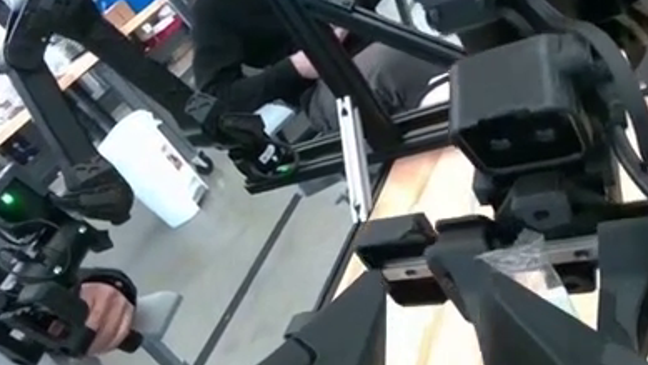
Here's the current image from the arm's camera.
What's the camera-distance offset of the surface at (563, 249) beyond the surface at (630, 327)?
(A) 9.2cm (B) 4.1cm (C) 13.9cm (D) 6.1cm
-> B
Does the surface at (408, 192) or the surface at (279, 362) sit farther from the camera?
(A) the surface at (279, 362) (B) the surface at (408, 192)
-> B
Assess if the surface at (277, 210) is at a larger distance from the camera than the surface at (497, 112).
(A) Yes (B) No
-> A
Checking: how far is the surface at (598, 340) from my camera right now?
(A) 0.7cm (B) 3.2cm (C) 1.5cm (D) 6.8cm
-> D
Give an estimate of the distance between the surface at (497, 112) and the surface at (563, 249).
(A) 2.0cm (B) 3.7cm (C) 6.9cm (D) 1.1cm
-> C
Estimate the real-world distance between the surface at (630, 327) and the surface at (277, 210).
(A) 258.1cm (B) 160.5cm
-> A
